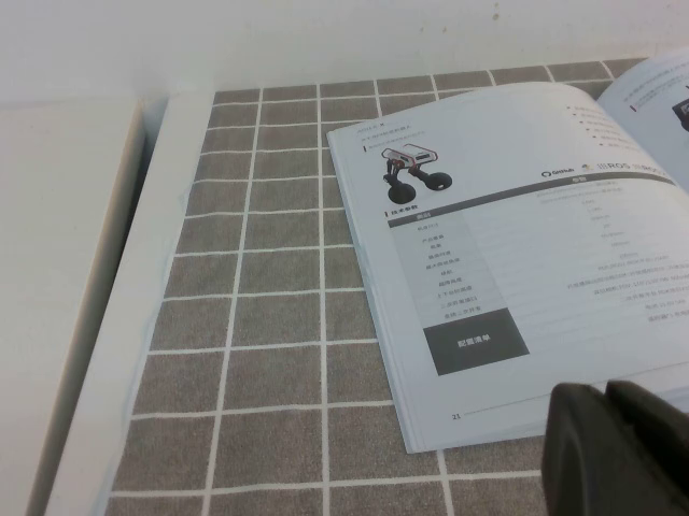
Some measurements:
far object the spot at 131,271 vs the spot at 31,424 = the spot at 131,271
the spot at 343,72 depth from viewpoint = 55.6 centimetres
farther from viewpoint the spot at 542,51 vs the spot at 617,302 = the spot at 542,51
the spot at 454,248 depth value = 36.8 centimetres
